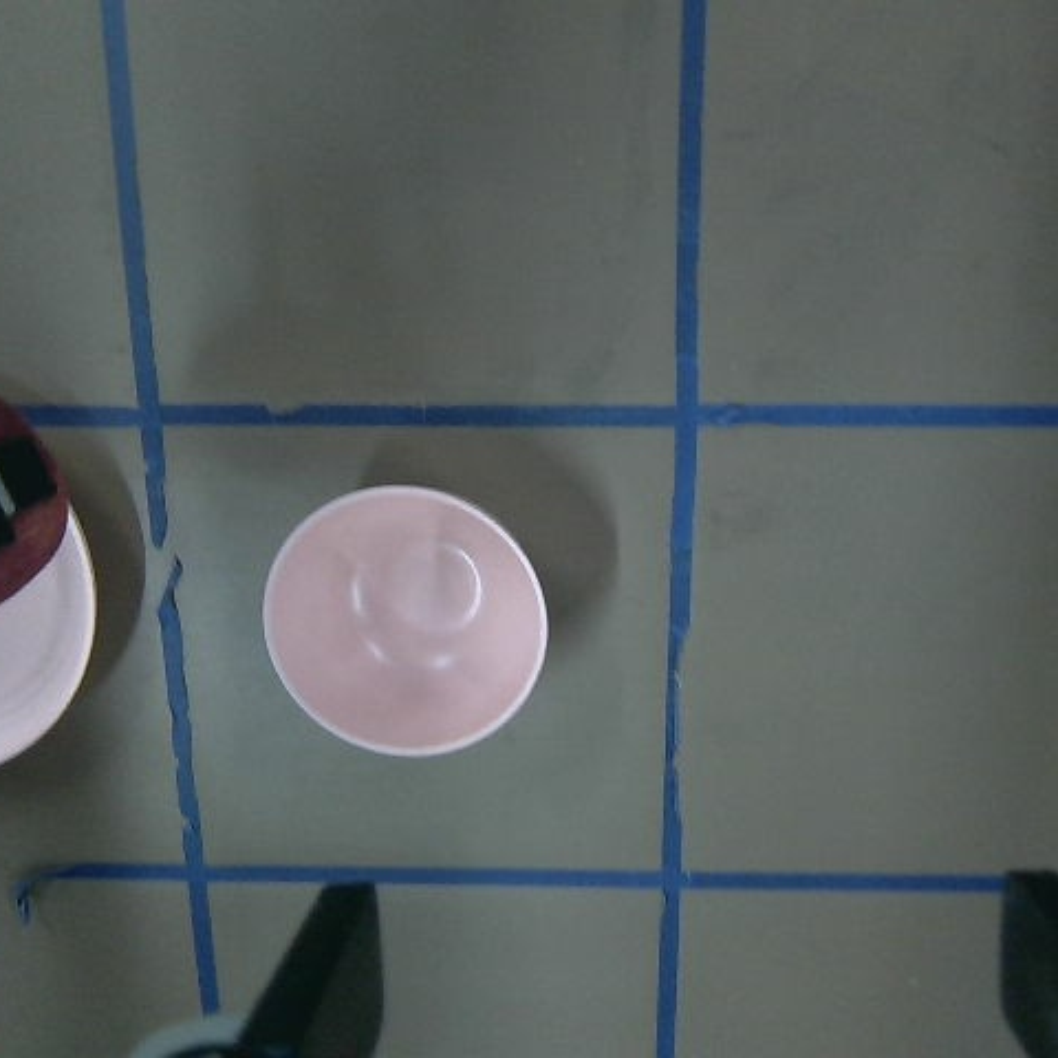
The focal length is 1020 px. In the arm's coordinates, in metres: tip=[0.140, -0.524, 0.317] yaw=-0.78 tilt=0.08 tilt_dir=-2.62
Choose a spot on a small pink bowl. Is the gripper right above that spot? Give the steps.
Small pink bowl: pixel (406, 605)
Spot straight below the gripper: (653, 531)
Error right in the picture ≈ -0.118 m
Error up in the picture ≈ -0.033 m
Picture right, in the arm's axes = (cos(yaw), sin(yaw)) = (cos(-0.78), sin(-0.78)) = (0.711, -0.703)
Picture up, in the arm's axes = (-sin(yaw), cos(yaw)) = (0.703, 0.711)
Move = error right · picture right + error up · picture up = -0.118 · (0.711, -0.703) + (-0.033) · (0.703, 0.711) = (-0.107, 0.059) m
Goal = tip + move = (0.140, -0.524) + (-0.107, 0.059) = (0.033, -0.465) m
Distance to move = √((-0.107)² + 0.059²) = 0.122 m
Lined up (within 0.02 m)? 0.122 ≥ 0.02, so no
